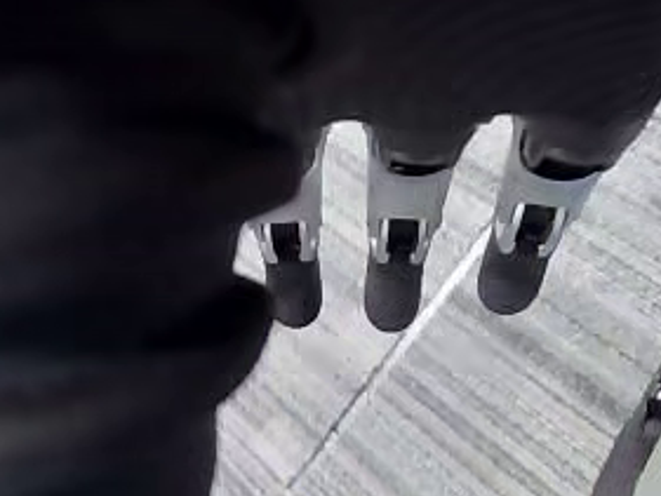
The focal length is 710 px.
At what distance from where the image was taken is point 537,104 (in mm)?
92

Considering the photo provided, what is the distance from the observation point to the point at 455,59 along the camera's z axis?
79 mm

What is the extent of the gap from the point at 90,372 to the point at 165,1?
0.026 m

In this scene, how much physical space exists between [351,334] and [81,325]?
18.47 inches

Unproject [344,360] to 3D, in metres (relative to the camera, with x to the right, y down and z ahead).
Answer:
(0.010, 0.082, 0.511)

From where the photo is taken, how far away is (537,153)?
13.0cm

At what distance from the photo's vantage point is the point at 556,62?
3.29 inches

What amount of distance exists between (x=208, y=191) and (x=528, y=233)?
113mm

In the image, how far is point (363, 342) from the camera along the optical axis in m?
0.509

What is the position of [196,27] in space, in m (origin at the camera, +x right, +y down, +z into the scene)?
(-0.009, -0.014, 0.050)

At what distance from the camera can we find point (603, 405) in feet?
1.368

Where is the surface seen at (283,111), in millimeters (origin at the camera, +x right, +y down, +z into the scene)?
(-4, -11, 62)

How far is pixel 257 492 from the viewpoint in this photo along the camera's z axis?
51.0 cm

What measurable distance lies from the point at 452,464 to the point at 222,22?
1.428 ft

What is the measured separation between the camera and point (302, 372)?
52.5 cm

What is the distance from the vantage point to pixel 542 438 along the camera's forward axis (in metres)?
0.428
